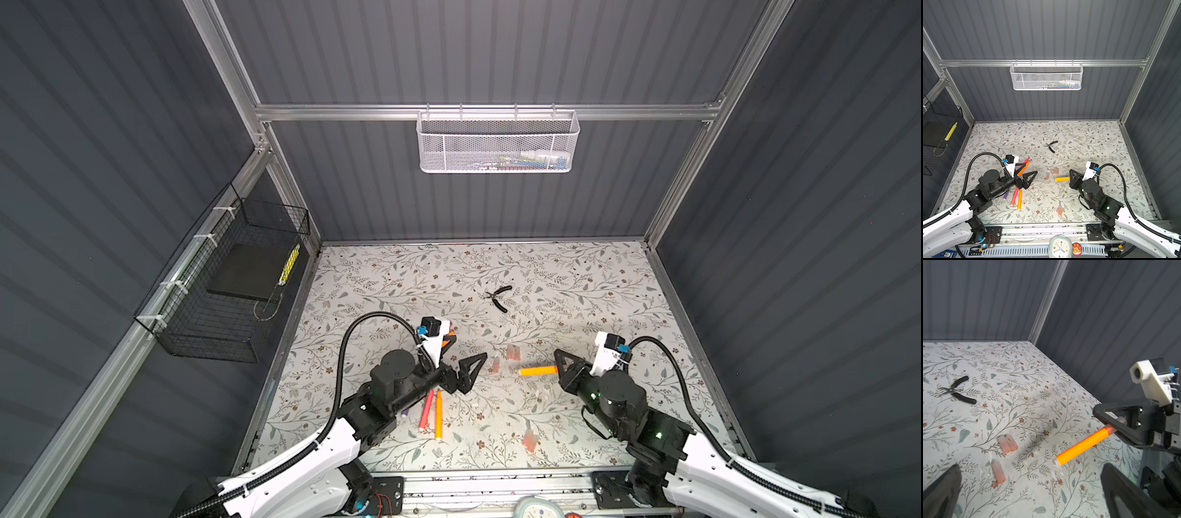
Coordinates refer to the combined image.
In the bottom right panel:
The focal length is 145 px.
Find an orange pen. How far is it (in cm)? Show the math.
Location: (1083, 447)
Opposite edges: (1056, 462), (1113, 427)
Size in pixels = √((1113 − 1056)² + (462 − 427)²) = 67 px
Real size ≈ 10.8 cm
Depth = focal length × real size ÷ size in pixels = 145 × 10.8 ÷ 67 = 23.4 cm
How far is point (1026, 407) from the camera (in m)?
0.45
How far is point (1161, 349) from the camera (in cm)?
52.9
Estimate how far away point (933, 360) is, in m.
0.44
